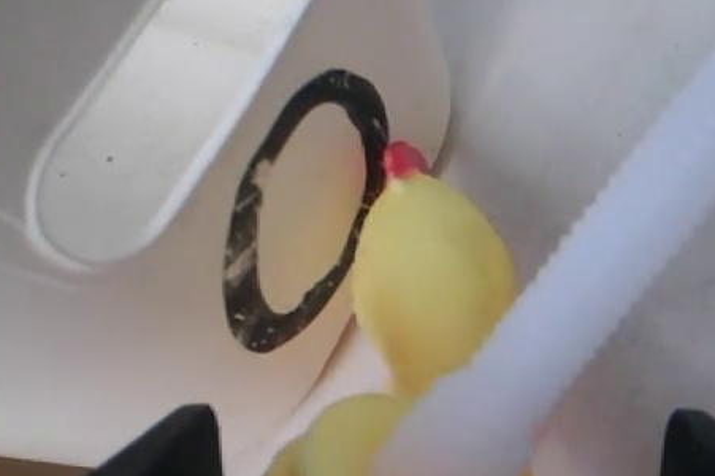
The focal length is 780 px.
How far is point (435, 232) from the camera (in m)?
0.170
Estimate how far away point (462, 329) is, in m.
0.162
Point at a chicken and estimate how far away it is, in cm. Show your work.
Position in the image: (435, 284)
Edges: (353, 304), (484, 216)
Apparent size = sqrt((484 - 353)^2 + (304 - 216)^2) = 158 px
Physical size ≈ 3.6 cm
Depth = focal length * physical size / apparent size = 780 * 3.6 / 158 = 17.8 cm
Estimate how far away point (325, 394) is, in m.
0.216
